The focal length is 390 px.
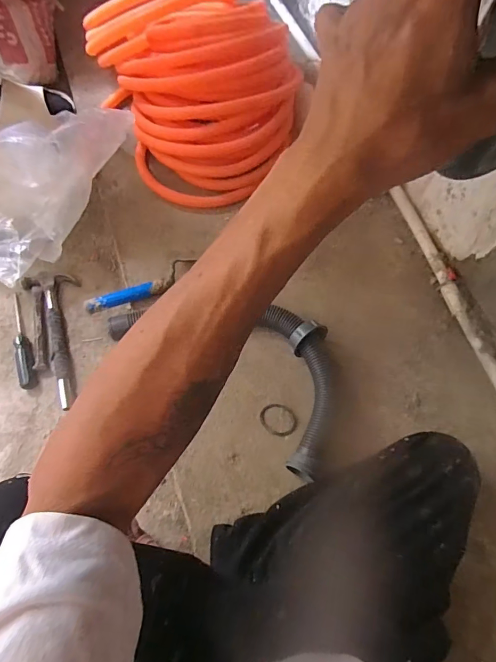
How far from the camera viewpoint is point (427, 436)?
55.8cm

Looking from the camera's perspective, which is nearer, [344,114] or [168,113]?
[344,114]

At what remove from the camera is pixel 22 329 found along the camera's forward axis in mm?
750

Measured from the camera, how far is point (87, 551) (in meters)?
0.185

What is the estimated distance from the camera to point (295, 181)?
0.640ft

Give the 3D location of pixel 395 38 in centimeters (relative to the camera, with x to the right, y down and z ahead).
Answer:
(6.1, -11.9, 17.8)

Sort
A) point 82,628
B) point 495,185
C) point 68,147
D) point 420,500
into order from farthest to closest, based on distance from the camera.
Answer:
point 68,147, point 495,185, point 420,500, point 82,628

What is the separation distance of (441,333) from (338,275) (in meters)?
0.213

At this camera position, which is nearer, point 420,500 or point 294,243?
point 294,243

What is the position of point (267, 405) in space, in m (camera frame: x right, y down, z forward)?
(0.033, 0.130, 0.666)

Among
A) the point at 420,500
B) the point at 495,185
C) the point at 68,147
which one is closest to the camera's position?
the point at 420,500

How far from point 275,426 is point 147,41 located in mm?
752

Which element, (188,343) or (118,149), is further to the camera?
(118,149)

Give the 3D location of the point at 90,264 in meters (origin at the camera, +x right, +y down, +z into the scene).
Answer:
(-0.329, -0.134, 0.825)

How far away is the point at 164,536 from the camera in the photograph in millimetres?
602

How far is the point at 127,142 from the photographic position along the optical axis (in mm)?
863

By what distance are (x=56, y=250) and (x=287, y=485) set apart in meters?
0.616

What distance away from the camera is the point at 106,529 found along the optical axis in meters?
0.202

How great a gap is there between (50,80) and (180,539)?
1.132 metres

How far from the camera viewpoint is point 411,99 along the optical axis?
17.7 centimetres

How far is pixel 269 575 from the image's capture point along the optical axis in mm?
497

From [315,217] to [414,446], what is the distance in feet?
1.545

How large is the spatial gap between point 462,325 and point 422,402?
164 mm
